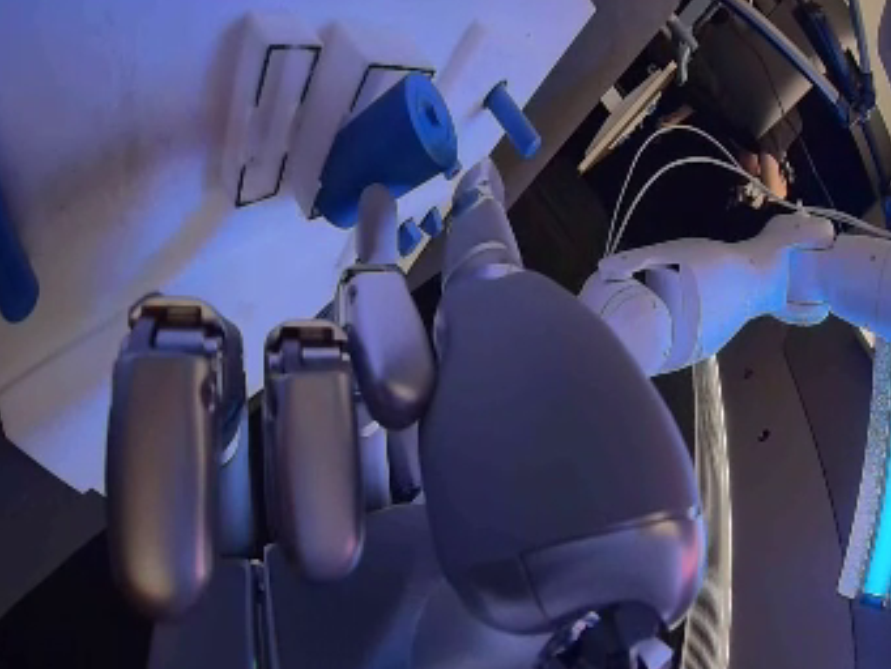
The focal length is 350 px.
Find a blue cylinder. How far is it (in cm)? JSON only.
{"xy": [406, 137], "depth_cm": 11.6}
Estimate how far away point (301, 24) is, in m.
0.089
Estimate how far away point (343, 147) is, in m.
0.125
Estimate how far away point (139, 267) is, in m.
0.103
